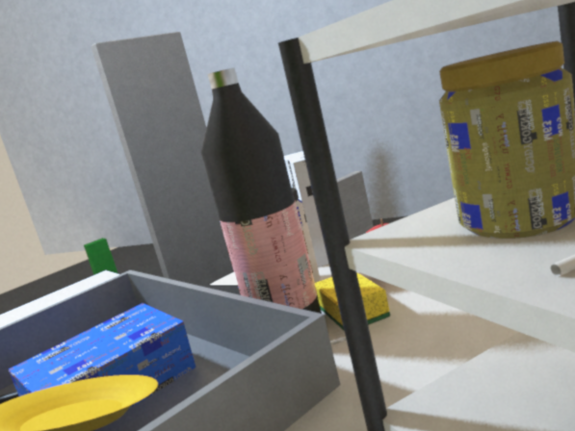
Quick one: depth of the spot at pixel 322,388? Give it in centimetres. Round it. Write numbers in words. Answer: forty-nine centimetres
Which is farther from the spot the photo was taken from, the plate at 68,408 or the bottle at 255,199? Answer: the bottle
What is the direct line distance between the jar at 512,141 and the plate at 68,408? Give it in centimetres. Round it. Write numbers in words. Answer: forty-two centimetres
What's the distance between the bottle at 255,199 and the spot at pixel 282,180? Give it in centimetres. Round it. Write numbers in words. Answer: four centimetres
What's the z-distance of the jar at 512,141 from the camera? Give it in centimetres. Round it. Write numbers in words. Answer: thirty centimetres
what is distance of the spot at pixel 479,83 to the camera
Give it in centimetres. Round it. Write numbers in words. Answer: thirty centimetres
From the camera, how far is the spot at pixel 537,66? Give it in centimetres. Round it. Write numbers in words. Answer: twenty-nine centimetres
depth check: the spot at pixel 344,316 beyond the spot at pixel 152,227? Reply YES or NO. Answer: NO
